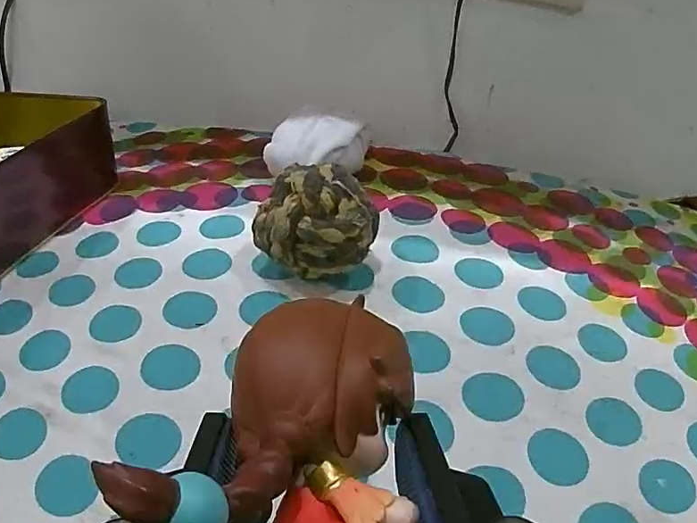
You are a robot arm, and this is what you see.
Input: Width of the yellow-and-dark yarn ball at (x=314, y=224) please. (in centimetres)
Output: Approx. 4.9 centimetres
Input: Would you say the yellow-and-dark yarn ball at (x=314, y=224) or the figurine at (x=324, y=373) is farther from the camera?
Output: The yellow-and-dark yarn ball
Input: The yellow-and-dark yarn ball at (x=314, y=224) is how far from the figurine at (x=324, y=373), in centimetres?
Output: Approx. 12.5 centimetres
